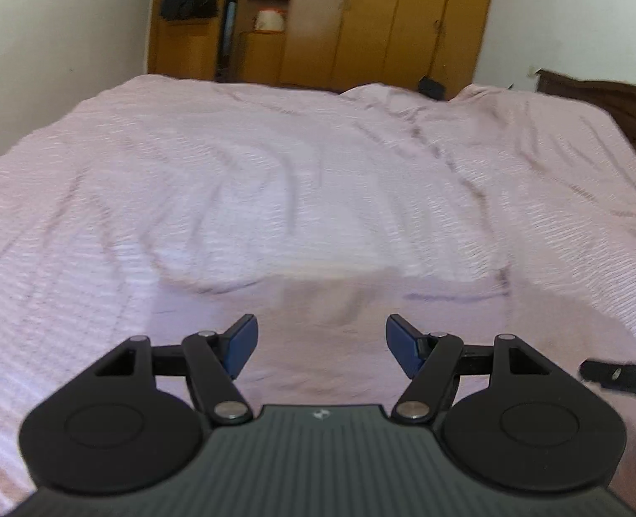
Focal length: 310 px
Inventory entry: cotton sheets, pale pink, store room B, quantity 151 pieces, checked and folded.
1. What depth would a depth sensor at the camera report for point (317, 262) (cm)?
32.7 cm
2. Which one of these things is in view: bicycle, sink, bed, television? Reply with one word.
Bed
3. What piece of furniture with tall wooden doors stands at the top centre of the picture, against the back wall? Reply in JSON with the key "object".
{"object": "cupboard"}
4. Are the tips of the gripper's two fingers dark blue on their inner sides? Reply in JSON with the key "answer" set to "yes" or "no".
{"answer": "yes"}
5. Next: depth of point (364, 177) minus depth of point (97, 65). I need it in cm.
-125.6 cm
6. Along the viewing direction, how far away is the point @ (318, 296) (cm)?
27.2 cm
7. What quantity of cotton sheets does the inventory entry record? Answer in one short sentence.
The entry records 151 pieces.
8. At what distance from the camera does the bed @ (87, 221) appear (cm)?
29.1 cm
